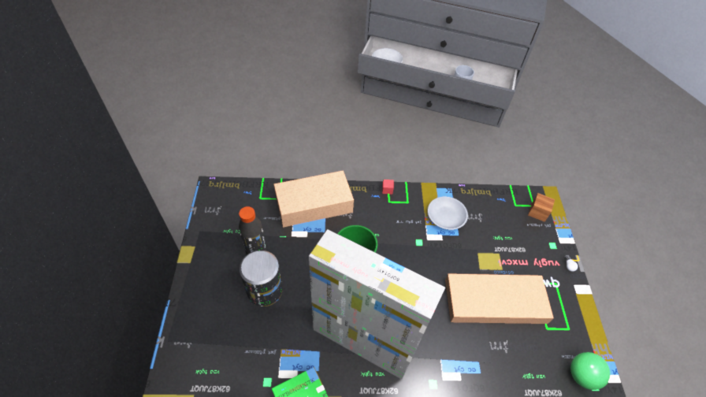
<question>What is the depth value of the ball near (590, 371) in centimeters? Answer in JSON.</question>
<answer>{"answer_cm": 84}</answer>
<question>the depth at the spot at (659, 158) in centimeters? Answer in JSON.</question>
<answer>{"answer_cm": 217}</answer>
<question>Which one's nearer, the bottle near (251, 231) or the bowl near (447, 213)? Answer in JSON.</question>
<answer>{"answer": "bottle"}</answer>
